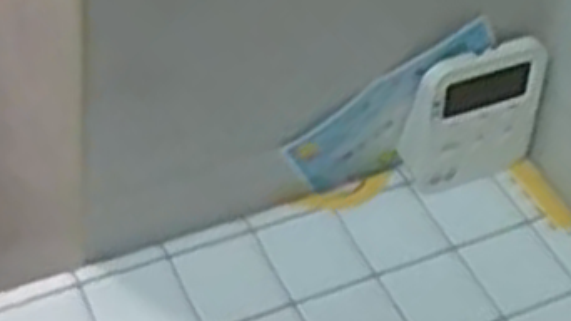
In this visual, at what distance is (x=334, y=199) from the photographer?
2.113ft

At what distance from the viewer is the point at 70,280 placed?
575mm

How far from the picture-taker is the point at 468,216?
2.129ft

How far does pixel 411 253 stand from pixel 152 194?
0.142m

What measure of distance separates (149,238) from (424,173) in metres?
0.158

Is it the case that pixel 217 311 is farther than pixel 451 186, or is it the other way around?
pixel 451 186

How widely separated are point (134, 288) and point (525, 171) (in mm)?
239

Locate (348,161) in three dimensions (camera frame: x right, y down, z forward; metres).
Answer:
(0.034, 0.001, 0.645)

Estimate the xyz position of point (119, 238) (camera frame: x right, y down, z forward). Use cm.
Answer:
(-8.5, 4.0, 59.1)

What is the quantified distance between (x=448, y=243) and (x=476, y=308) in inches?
1.74

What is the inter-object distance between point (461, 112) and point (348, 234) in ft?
0.292

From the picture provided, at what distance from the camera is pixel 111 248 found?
23.24 inches

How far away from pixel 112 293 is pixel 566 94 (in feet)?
0.892

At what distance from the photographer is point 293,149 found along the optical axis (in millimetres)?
611

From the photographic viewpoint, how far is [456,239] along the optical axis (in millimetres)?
639

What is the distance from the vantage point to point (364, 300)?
599 millimetres

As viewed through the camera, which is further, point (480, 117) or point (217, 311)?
point (480, 117)

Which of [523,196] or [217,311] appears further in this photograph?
[523,196]

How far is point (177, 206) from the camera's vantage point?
601 millimetres

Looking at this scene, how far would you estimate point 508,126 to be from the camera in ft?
2.150

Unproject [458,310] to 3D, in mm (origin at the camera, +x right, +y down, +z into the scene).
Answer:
(88, 77, 603)
